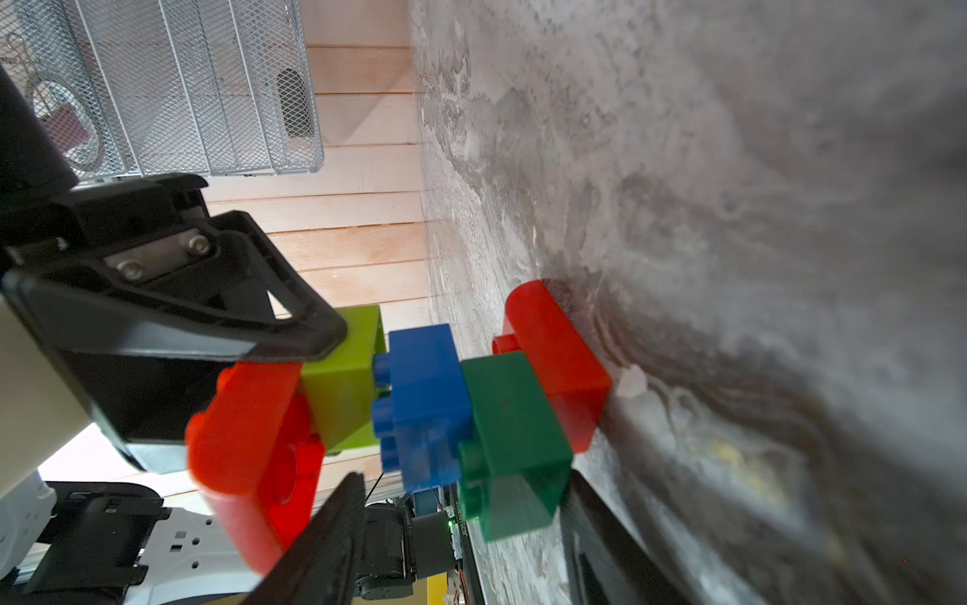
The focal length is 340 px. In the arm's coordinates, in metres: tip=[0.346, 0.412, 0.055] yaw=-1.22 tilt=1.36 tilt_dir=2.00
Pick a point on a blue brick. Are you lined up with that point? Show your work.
Blue brick: pixel (424, 414)
Where the gripper would land, going straight down: (595, 463)
Offset right in the image: about 0.000 m
Offset up in the image: about 0.032 m
Image right, in the arm's axes = (cos(yaw), sin(yaw)) = (cos(-1.22), sin(-1.22)) = (0.344, -0.939)
Image up, in the arm's axes = (-sin(yaw), cos(yaw)) = (0.939, 0.344)
Move = offset right * image right + offset up * image up = 0.000 * (0.344, -0.939) + 0.032 * (0.939, 0.344) = (0.030, 0.011) m
Goal = tip + move = (0.346, 0.412) + (0.030, 0.011) = (0.376, 0.423) m
Distance to move = sqrt(0.030^2 + 0.011^2) = 0.032 m
Lined up (within 0.02 m)? 0.032 >= 0.02, so no
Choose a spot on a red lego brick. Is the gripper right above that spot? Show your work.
Red lego brick: pixel (539, 330)
Where the gripper would land, going straight down: (595, 463)
Offset right in the image: about -0.024 m
Offset up in the image: about 0.031 m
Image right, in the arm's axes = (cos(yaw), sin(yaw)) = (cos(-1.22), sin(-1.22)) = (0.344, -0.939)
Image up, in the arm's axes = (-sin(yaw), cos(yaw)) = (0.939, 0.344)
Move = offset right * image right + offset up * image up = -0.024 * (0.344, -0.939) + 0.031 * (0.939, 0.344) = (0.021, 0.033) m
Goal = tip + move = (0.346, 0.412) + (0.021, 0.033) = (0.367, 0.445) m
Distance to move = sqrt(0.021^2 + 0.033^2) = 0.039 m
Lined up (within 0.02 m)? 0.039 >= 0.02, so no
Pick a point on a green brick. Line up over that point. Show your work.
Green brick: pixel (515, 459)
Where the gripper would land, going straight down: (595, 463)
Offset right in the image: about 0.011 m (measured parallel to the ground, though from here the point appears left of the landing spot)
Offset up in the image: about 0.028 m
Image right, in the arm's axes = (cos(yaw), sin(yaw)) = (cos(-1.22), sin(-1.22)) = (0.344, -0.939)
Image up, in the arm's axes = (-sin(yaw), cos(yaw)) = (0.939, 0.344)
Move = offset right * image right + offset up * image up = 0.011 * (0.344, -0.939) + 0.028 * (0.939, 0.344) = (0.030, -0.001) m
Goal = tip + move = (0.346, 0.412) + (0.030, -0.001) = (0.376, 0.411) m
Distance to move = sqrt(0.030^2 + (-0.001)^2) = 0.030 m
Already lined up (within 0.02 m)? 0.030 >= 0.02, so no
